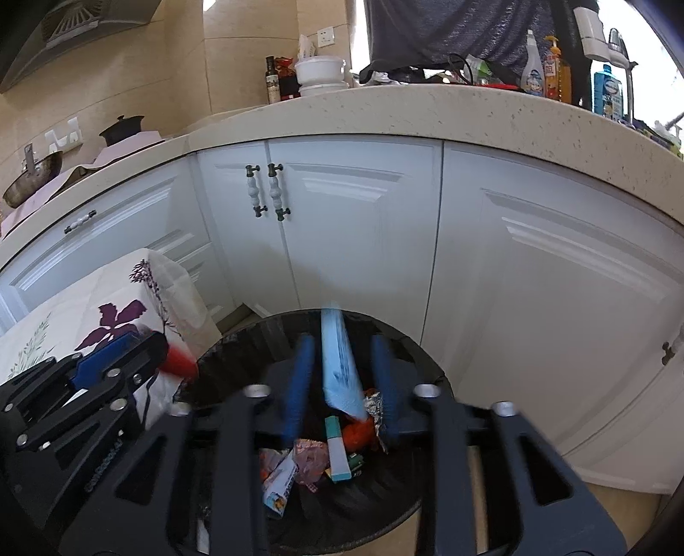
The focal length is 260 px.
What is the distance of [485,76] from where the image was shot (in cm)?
50.6

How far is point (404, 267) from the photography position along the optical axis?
1.302 feet

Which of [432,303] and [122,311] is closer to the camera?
[122,311]

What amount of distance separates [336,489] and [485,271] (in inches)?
12.76

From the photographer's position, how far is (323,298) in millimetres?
591

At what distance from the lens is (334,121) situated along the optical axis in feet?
1.015

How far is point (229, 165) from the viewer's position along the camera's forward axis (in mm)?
569

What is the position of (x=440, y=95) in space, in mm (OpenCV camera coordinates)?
(97, -180, 205)

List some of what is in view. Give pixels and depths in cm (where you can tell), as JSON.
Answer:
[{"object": "floral cloth", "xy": [85, 316]}, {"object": "light blue packet", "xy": [340, 363], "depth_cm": 11.8}, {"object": "beige counter", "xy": [427, 115], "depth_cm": 22.9}]

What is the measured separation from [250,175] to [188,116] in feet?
2.369

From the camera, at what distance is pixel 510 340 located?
32.2cm

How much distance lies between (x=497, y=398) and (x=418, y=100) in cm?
48.0

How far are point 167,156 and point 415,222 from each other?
27.99 inches

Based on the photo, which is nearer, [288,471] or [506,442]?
[506,442]

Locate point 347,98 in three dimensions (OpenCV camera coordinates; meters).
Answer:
(0.005, -0.219, 0.273)

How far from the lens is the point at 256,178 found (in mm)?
515

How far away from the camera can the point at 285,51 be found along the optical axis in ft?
2.513

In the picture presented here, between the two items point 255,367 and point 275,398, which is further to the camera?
point 255,367
